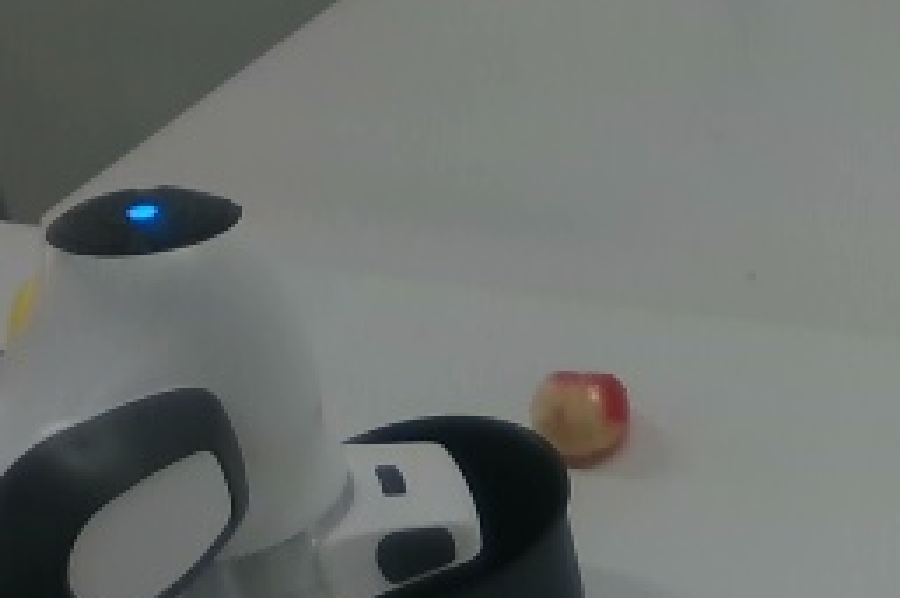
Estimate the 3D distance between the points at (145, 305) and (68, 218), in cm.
5.5
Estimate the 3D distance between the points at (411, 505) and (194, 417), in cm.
12.2
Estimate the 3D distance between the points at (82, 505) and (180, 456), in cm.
4.0
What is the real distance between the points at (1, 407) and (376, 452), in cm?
18.4
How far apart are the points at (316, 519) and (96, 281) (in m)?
0.134
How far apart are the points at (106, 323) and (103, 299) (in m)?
0.009
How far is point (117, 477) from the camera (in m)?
0.721
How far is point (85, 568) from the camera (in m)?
0.717
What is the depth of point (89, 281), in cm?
73.9
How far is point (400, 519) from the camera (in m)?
0.839
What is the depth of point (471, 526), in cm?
84.9
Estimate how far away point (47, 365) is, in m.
0.730
